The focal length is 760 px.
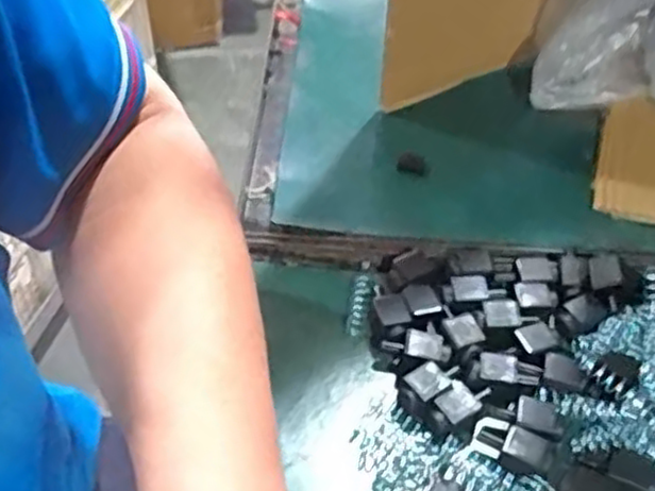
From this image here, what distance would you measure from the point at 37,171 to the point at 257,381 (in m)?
0.114

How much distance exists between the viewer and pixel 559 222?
50.3 cm

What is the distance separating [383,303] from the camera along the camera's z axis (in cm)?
42.8

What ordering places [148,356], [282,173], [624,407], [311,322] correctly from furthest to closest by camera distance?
[282,173], [311,322], [624,407], [148,356]

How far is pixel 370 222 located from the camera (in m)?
0.484

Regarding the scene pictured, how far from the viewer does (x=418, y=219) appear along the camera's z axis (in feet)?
1.618

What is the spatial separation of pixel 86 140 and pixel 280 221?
182 millimetres

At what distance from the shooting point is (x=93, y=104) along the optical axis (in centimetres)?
30.5

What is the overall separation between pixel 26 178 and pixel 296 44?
1.254 ft

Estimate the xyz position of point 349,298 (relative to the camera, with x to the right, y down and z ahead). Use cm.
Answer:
(1.3, 3.1, 44.0)

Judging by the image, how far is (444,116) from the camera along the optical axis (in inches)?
23.20

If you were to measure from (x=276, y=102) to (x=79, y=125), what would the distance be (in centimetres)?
28.8

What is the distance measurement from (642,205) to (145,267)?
0.352m

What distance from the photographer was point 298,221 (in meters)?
0.475

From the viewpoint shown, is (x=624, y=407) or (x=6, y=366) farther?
(x=624, y=407)

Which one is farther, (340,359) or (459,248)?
(459,248)

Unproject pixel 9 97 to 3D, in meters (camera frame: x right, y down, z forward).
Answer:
(-0.109, -0.050, 0.269)

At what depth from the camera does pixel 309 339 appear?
1.392 feet

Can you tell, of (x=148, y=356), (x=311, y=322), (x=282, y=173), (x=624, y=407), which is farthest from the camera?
(x=282, y=173)

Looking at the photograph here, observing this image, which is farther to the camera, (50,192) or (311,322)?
(311,322)

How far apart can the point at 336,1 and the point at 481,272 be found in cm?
33.3

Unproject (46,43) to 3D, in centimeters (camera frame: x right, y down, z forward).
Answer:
(-10.0, -7.2, 28.3)

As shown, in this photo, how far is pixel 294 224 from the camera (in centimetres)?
47.4
